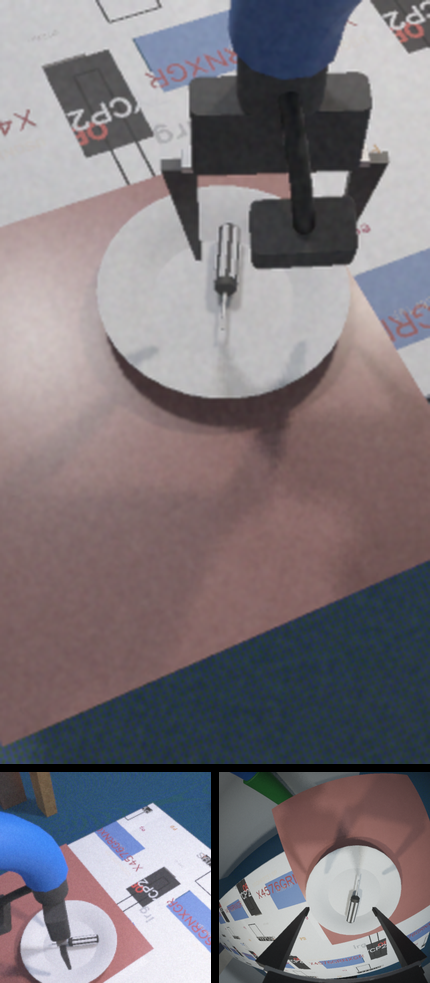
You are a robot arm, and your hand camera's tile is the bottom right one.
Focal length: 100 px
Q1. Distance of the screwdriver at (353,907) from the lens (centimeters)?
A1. I'd say 20.4 cm.

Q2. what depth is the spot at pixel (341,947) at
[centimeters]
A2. Around 27.5 cm.

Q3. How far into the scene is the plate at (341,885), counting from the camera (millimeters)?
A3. That's 218 mm.

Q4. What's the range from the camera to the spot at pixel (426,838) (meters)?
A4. It's roughly 0.159 m from the lens.

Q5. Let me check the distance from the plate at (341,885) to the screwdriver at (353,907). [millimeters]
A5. I'd say 54 mm.

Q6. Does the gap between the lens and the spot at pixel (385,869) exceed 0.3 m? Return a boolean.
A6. False

